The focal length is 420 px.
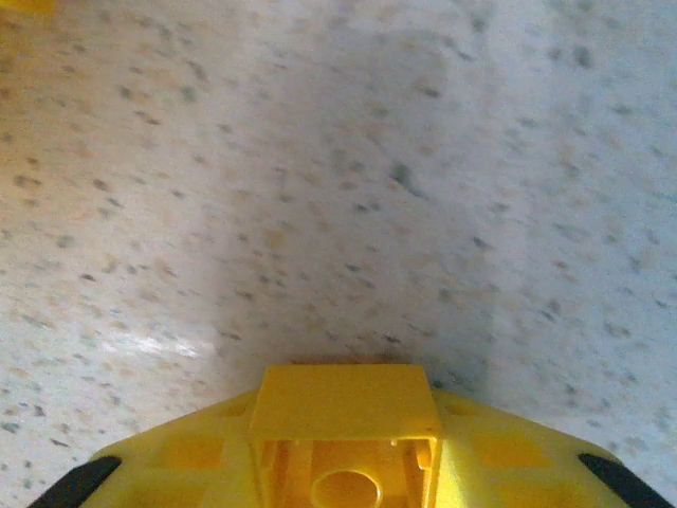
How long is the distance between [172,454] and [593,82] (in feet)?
0.311

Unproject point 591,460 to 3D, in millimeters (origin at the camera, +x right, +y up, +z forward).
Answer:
(37, -30, 60)

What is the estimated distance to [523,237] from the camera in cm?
7.9

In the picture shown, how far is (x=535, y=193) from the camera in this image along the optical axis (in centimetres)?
7.6

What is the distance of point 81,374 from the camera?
0.094 m

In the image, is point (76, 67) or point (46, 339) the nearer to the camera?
point (76, 67)

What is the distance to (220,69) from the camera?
0.070m

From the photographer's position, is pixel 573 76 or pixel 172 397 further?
pixel 172 397

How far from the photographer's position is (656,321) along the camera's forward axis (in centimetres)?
8.5

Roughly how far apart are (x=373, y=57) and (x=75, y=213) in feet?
0.208

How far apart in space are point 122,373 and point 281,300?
0.042 m

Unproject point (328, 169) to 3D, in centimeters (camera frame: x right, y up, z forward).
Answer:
(-0.2, 1.6, 7.6)

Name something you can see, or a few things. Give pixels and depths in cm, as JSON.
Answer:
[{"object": "yellow brick", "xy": [344, 397], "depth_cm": 7.6}]

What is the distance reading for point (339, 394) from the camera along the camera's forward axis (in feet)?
0.252

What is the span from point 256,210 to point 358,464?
0.054 meters

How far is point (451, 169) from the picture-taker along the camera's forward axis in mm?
75

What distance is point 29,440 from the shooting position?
102 millimetres
